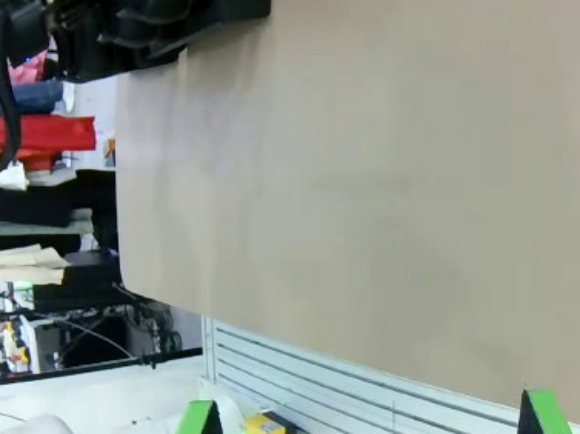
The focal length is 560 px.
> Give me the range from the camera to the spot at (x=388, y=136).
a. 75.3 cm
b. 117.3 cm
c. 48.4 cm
c
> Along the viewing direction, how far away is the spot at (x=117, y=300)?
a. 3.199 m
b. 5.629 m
a
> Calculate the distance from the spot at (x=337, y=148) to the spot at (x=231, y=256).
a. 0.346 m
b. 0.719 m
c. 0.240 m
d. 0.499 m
c
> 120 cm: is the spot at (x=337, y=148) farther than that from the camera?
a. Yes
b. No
b
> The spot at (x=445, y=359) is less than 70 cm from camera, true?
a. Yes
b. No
a
